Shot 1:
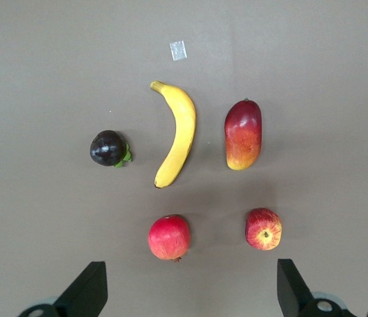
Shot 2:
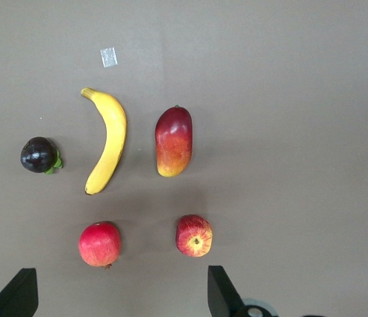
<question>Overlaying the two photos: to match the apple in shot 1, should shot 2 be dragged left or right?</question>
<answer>right</answer>
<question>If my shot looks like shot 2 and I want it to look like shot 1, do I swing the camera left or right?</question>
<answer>left</answer>
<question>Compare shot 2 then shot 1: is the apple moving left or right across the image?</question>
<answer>right</answer>
